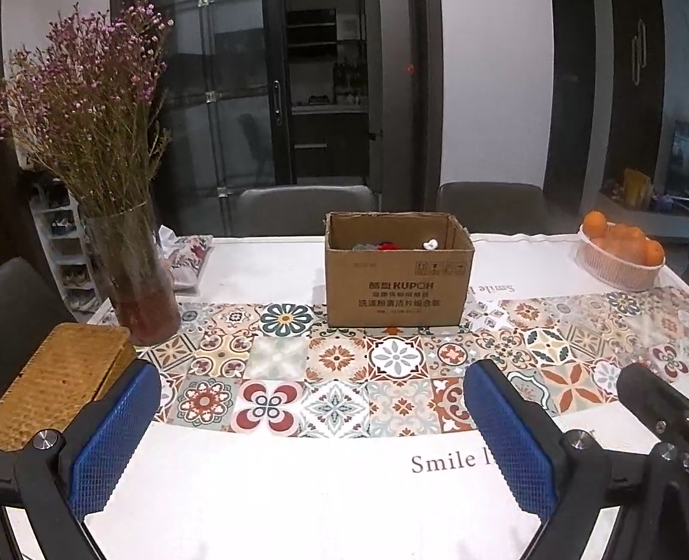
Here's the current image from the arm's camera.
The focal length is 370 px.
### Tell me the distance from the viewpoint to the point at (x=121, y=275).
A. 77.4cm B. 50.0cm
B

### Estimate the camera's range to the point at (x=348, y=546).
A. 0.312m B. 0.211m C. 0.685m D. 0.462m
A

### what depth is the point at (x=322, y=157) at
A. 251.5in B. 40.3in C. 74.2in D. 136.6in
D

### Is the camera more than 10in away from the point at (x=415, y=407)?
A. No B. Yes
B

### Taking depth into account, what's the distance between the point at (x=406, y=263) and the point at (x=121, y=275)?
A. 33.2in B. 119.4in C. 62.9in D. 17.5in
D

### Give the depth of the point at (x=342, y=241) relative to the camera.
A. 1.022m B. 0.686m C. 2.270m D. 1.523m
B

